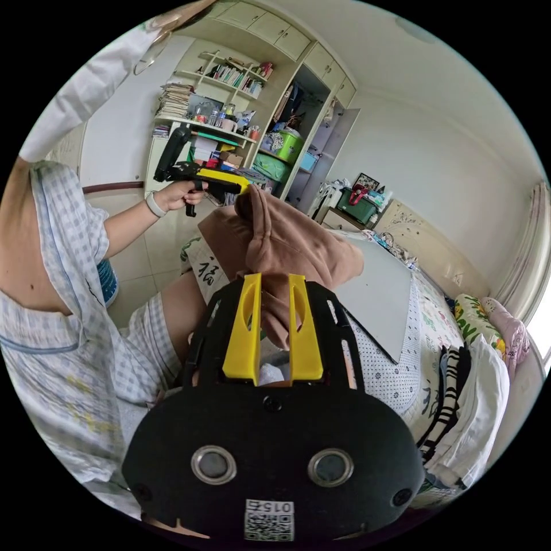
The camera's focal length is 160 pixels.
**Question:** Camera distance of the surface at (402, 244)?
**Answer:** 1.76 m

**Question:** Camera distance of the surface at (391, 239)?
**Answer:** 1.61 m

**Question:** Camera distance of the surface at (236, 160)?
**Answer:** 1.62 m

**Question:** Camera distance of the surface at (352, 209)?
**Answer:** 1.93 m

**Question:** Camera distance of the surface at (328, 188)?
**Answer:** 1.89 m

